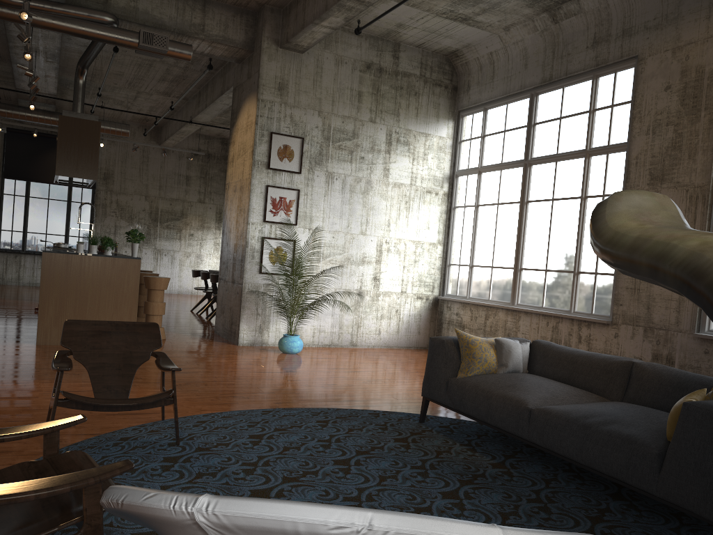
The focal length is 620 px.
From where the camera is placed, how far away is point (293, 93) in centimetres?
979

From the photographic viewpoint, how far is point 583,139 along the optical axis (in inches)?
337

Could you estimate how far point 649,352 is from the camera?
7378 millimetres

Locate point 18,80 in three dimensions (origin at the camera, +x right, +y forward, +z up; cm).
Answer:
(-705, 1288, 432)

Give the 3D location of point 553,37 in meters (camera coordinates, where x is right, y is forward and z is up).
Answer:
(2.90, 9.07, 3.66)

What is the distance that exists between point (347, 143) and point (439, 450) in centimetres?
658

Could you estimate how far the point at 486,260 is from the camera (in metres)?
10.3

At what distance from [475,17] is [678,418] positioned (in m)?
7.51

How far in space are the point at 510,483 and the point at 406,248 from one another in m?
7.00

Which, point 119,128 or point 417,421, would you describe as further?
point 119,128

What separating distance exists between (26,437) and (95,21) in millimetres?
7645

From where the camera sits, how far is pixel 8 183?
58.4 feet

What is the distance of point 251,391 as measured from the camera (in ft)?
21.1

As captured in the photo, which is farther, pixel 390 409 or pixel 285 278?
pixel 285 278

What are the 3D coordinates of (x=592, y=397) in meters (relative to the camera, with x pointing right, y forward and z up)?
(1.82, 4.76, -0.85)

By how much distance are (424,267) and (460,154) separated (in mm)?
2120

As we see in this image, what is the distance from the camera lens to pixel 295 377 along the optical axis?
741 cm

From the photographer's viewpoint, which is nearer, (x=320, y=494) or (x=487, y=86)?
(x=320, y=494)

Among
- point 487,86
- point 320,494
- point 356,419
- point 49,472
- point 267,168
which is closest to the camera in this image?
point 49,472

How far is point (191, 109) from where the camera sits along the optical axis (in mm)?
15457

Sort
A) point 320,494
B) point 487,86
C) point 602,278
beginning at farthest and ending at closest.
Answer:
point 487,86 > point 602,278 > point 320,494

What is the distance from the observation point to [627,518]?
3769 millimetres

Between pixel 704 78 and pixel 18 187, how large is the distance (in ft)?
57.7
